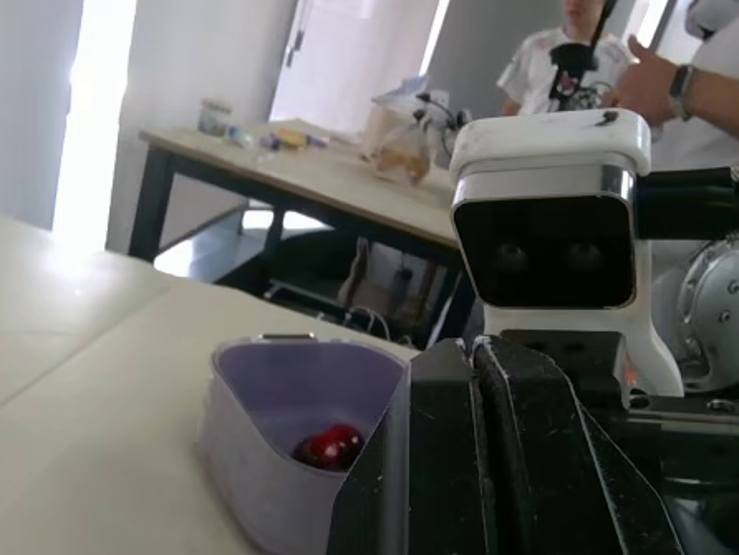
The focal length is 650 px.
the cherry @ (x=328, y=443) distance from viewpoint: 41.7 centimeters
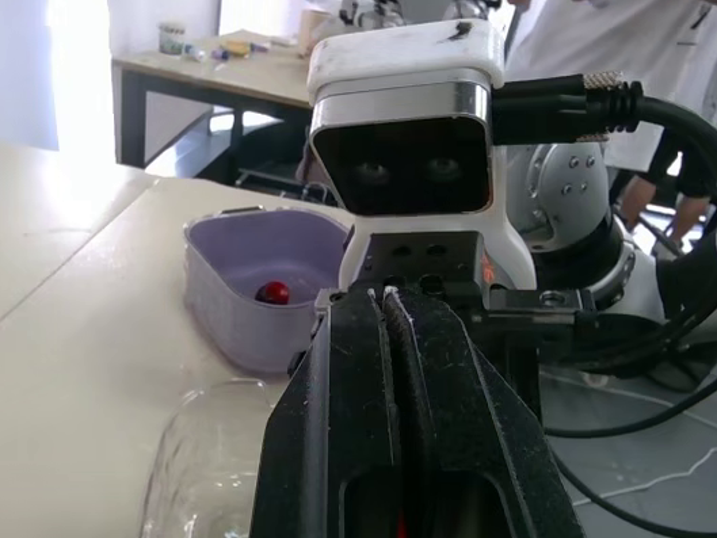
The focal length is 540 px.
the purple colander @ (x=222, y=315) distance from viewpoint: 38.7 centimeters
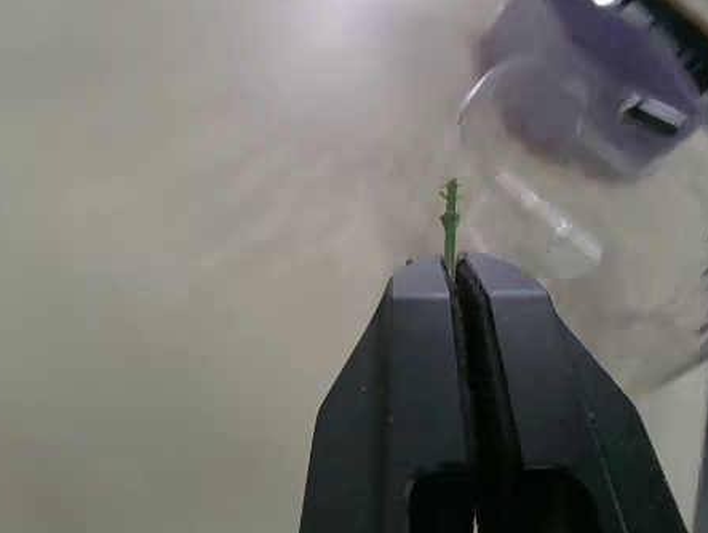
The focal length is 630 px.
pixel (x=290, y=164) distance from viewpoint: 30.1 centimeters
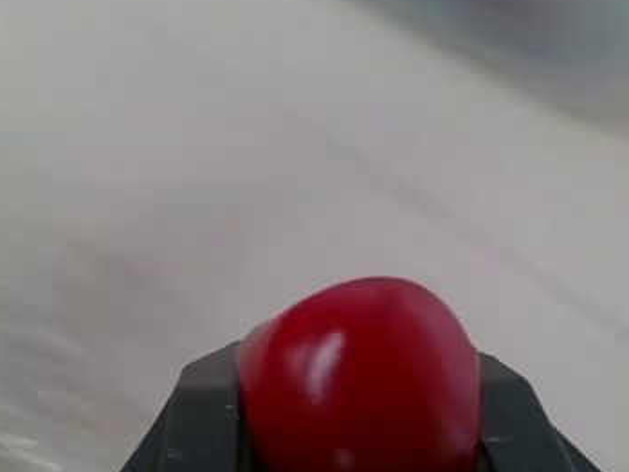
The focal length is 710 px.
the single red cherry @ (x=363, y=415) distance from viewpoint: 6.5 centimeters
